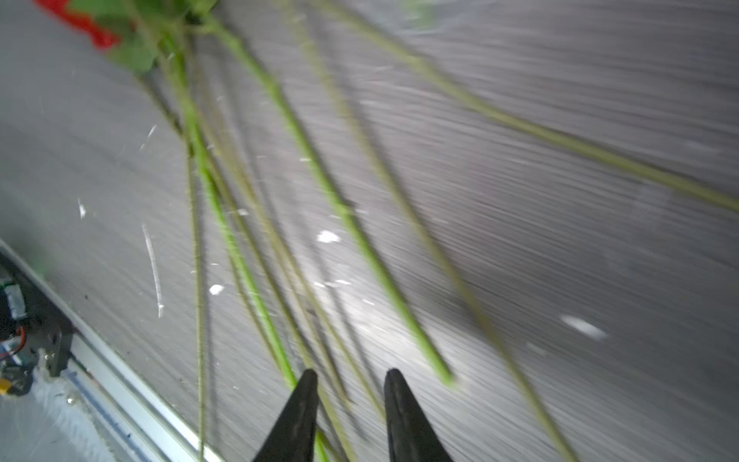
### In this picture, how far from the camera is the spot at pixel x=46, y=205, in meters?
roughly 0.292 m

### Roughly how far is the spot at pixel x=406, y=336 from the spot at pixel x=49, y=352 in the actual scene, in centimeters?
roughly 38.8 cm

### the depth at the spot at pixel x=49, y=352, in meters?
roughly 0.279 m

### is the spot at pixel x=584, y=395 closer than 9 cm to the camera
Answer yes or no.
no

